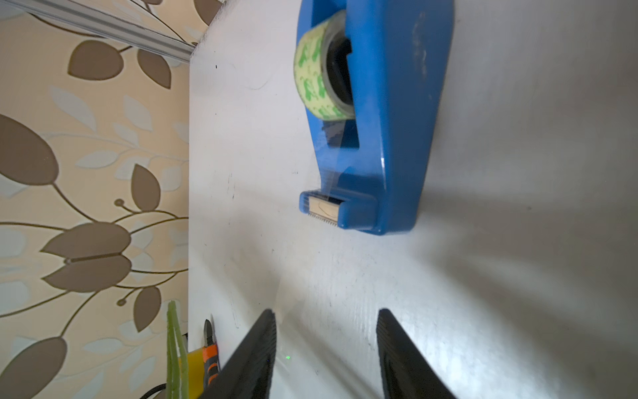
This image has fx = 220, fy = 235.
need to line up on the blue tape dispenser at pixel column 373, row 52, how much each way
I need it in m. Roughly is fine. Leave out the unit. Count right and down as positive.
+0.02, -0.10
